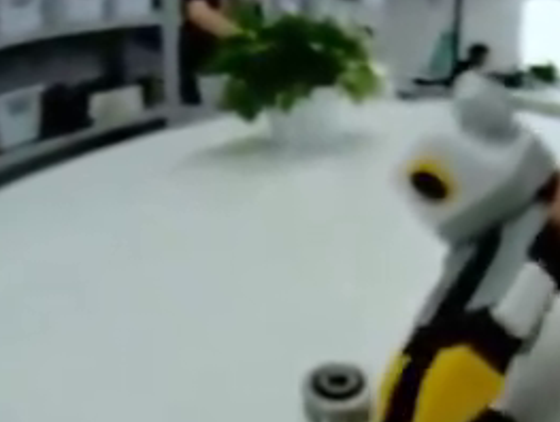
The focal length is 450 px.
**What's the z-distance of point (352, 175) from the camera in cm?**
70.8 centimeters from the camera.

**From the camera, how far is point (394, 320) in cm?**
32.7 centimeters from the camera.

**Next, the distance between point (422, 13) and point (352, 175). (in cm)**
Straight line: 479.6 centimeters.

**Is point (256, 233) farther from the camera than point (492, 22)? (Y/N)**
N.

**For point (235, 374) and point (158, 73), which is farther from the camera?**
Farther: point (158, 73)

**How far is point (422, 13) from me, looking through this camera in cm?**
Point (422, 13) sits about 470.1 centimeters away.

